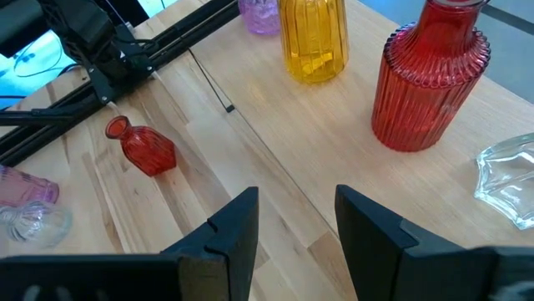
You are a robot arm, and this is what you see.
If the wrist turned the camera away from the red vase located at (430,84), would it be turning right or left?
left
From the camera's view, which of left or right makes the statement 'the red vase located at (430,84) lies to the ___ of the yellow vase located at (313,38)' untrue?
left
In a coordinate system for this image where y increases upward, would the red vase located at (430,84) get a lower y value than the yellow vase located at (313,38)?
yes
